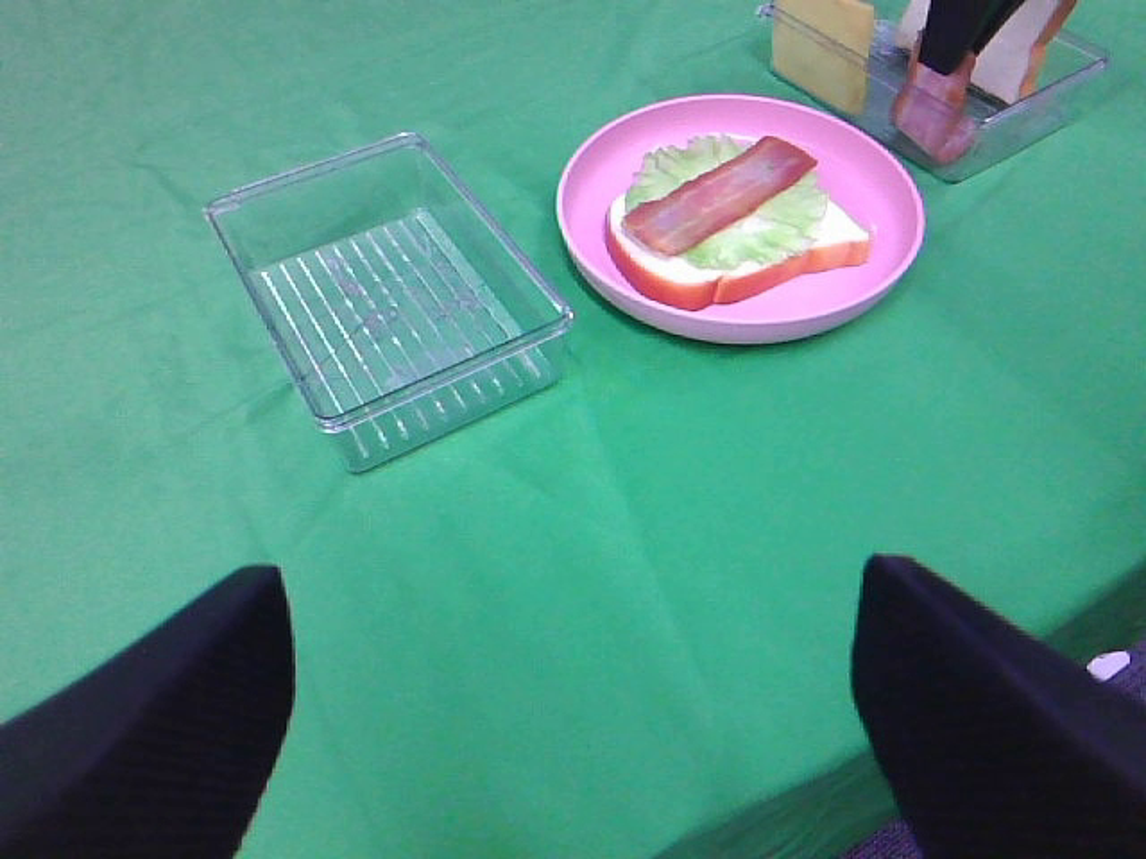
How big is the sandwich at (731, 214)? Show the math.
Actual size: about 13.0 cm
Edge pixels: (610, 252), (820, 187)
Apparent size = sqrt((820 - 610)^2 + (252 - 187)^2) = 220 px
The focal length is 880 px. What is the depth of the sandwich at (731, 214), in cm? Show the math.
Distance from the camera = focal length * actual size / apparent size = 880 * 13.0 / 220 = 52.0 cm
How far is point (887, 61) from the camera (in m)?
0.659
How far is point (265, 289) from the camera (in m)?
0.521
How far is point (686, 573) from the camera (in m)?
0.395
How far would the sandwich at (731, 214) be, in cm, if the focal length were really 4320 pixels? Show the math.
Distance from the camera = focal length * actual size / apparent size = 4320 * 13.0 / 220 = 255.3 cm
